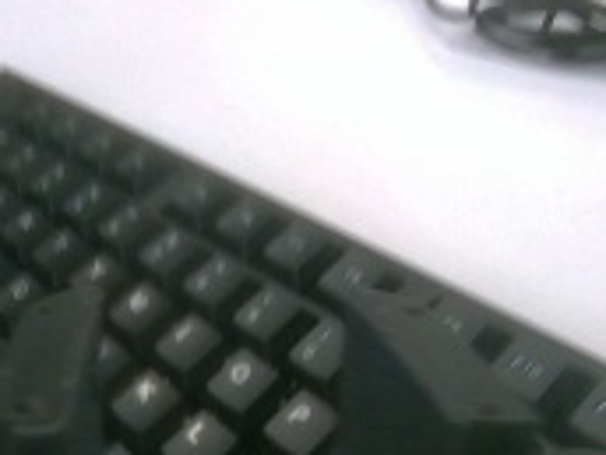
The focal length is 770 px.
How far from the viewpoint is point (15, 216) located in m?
0.234

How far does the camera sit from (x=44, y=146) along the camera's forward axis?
0.263 metres

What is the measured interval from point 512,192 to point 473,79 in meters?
0.063

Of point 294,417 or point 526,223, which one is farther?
point 526,223

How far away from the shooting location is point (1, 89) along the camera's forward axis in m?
0.292

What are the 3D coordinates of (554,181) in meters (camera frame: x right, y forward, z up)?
(0.074, 0.254, 0.013)

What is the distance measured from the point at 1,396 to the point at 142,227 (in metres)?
0.152

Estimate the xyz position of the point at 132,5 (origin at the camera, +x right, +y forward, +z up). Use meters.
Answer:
(-0.084, 0.373, 0.108)

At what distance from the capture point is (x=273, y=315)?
19.4 cm

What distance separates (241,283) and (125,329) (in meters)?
0.033

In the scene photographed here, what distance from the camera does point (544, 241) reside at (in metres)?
0.237

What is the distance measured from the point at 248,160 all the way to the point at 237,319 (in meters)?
0.095

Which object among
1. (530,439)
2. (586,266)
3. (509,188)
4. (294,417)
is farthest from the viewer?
(509,188)

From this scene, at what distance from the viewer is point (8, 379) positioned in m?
0.076

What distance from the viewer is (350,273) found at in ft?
0.662

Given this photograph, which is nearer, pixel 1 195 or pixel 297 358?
pixel 297 358

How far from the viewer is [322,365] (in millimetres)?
182
